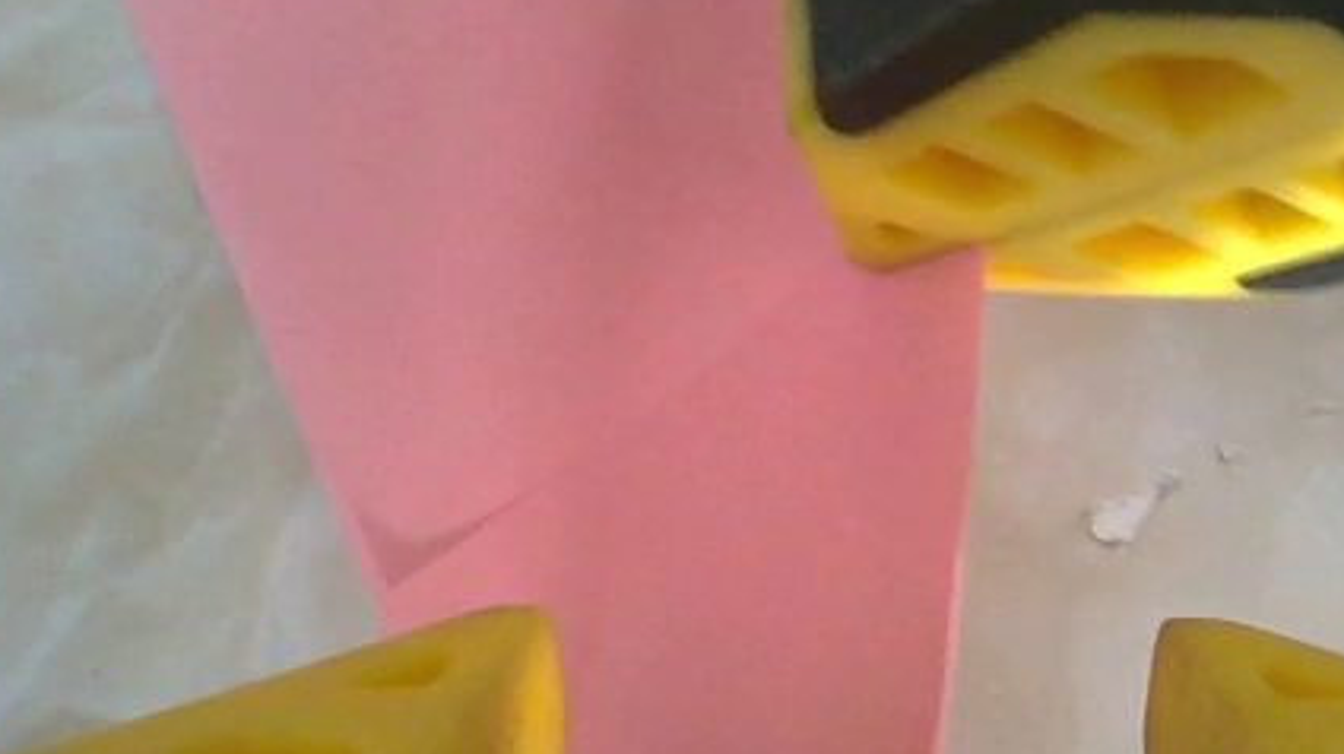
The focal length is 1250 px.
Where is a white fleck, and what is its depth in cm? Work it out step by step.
Location: (1117, 521)
Edge pixels: (1098, 543), (1167, 473)
Apparent size = √((1167 - 1098)² + (543 - 473)²) = 98 px
Real size ≈ 1.2 cm
Distance = focal length · real size / apparent size = 1250 · 1.2 / 98 = 15.3 cm
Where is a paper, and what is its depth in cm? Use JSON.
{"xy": [458, 20], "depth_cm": 17.5}
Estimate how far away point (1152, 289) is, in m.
0.112
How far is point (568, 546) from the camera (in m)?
0.147
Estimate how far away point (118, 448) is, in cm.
15.4
